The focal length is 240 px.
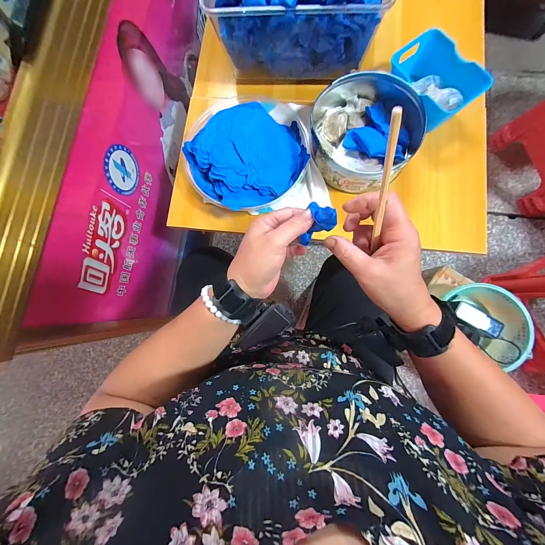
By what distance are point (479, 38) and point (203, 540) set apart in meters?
0.840

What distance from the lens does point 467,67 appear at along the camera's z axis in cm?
41.5

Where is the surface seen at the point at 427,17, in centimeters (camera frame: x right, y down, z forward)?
(32.0, -52.4, 49.4)

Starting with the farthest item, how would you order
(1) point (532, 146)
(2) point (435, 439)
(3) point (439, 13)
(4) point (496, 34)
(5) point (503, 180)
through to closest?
(4) point (496, 34), (5) point (503, 180), (1) point (532, 146), (3) point (439, 13), (2) point (435, 439)

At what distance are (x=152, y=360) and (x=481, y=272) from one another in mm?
1070

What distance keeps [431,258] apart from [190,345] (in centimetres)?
93.1

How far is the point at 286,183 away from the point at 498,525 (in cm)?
46.0

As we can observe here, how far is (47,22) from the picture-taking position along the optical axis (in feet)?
0.992

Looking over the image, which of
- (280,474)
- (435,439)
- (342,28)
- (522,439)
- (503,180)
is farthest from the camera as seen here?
(503,180)

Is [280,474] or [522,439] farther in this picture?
[522,439]

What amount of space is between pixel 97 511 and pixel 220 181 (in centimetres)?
42.9

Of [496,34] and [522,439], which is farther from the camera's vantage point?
[496,34]

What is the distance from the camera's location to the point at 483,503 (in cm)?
17.0

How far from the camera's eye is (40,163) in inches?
12.12

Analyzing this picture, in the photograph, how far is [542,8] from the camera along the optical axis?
34.39 inches

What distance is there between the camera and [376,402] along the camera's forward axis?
0.224 m

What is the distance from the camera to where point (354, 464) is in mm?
185

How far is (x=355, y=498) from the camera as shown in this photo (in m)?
0.169

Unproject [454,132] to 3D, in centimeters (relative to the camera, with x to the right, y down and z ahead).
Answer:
(34.9, -26.8, 46.0)

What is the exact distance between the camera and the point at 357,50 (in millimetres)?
430

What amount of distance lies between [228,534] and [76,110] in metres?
0.509

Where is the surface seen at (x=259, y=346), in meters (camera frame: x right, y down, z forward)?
(-0.020, 0.113, 0.364)

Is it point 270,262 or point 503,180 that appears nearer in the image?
point 270,262
